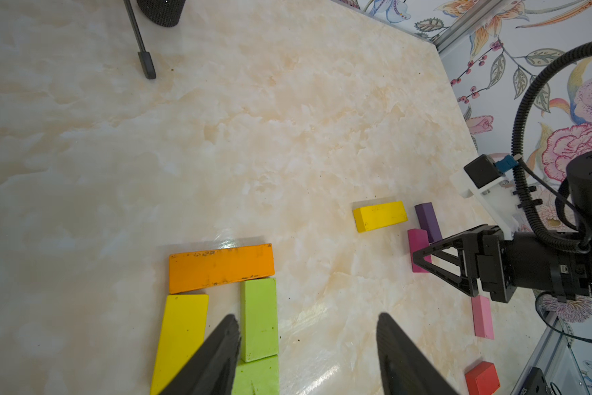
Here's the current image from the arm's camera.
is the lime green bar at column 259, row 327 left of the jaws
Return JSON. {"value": true}
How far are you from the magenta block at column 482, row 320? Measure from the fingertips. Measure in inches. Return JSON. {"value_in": 16.4}
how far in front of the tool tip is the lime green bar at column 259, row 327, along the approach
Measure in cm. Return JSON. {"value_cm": 6.7}
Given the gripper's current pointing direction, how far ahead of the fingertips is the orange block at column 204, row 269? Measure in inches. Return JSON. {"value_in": 3.2}
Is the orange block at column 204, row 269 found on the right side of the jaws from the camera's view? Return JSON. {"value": false}
